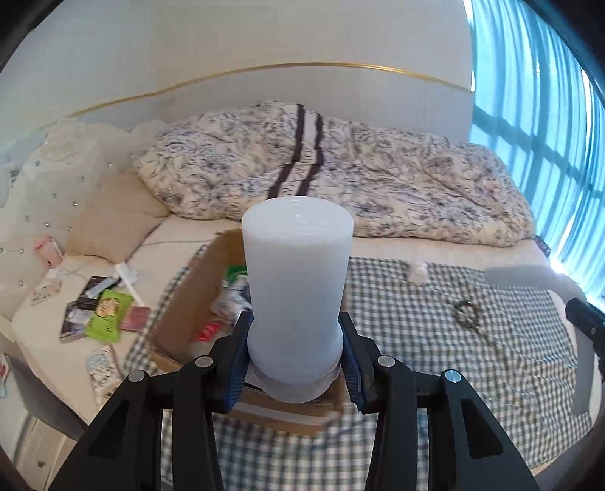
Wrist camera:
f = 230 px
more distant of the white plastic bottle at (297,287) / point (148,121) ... Point (148,121).
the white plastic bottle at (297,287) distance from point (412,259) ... 0.576 m.
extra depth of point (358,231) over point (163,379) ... 0.563 m.
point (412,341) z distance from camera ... 0.370 m.
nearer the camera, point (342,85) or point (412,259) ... Point (412,259).
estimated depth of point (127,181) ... 0.728 m.
